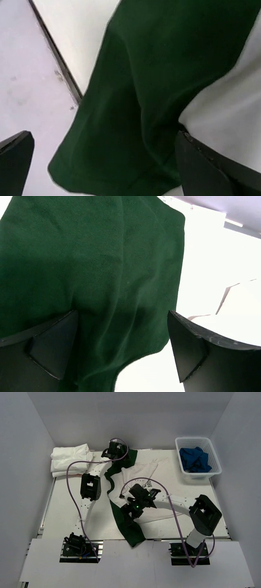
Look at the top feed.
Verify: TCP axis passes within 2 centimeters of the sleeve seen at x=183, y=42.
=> no
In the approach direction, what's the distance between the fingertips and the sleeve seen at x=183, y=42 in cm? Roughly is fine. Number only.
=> 5
